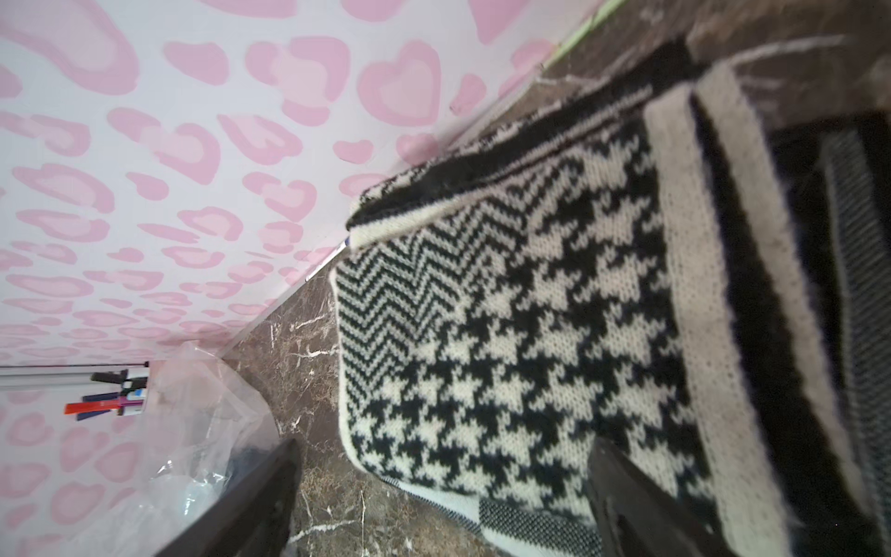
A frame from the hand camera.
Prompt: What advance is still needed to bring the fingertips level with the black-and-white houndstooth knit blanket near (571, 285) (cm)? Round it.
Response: 6

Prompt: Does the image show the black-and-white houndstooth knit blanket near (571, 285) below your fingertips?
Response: no

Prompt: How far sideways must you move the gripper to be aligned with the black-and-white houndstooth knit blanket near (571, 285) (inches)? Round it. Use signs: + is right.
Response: 2

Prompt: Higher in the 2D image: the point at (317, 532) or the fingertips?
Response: the fingertips

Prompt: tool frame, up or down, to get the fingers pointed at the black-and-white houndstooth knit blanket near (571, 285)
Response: up

